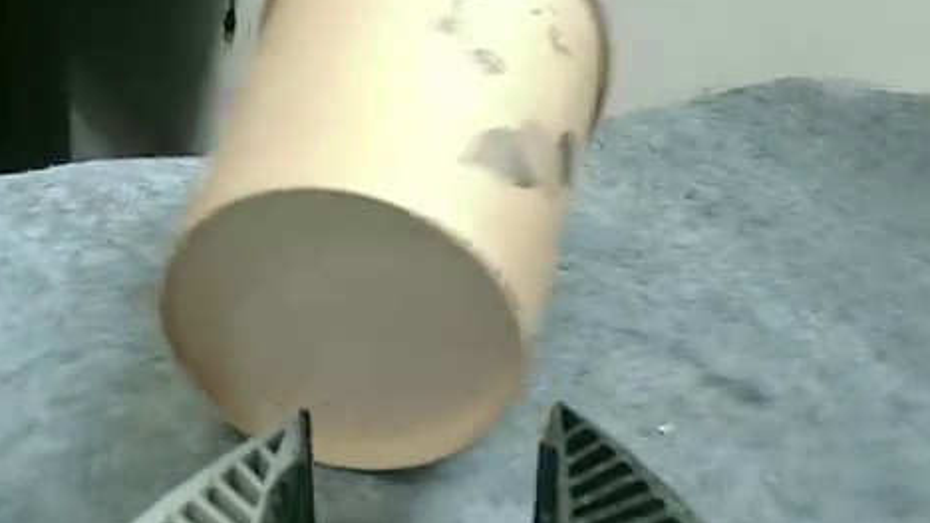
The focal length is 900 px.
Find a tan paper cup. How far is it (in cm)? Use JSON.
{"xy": [362, 267], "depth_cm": 11.2}
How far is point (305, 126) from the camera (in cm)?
11.5
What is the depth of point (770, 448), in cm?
15.8
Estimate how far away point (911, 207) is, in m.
0.240
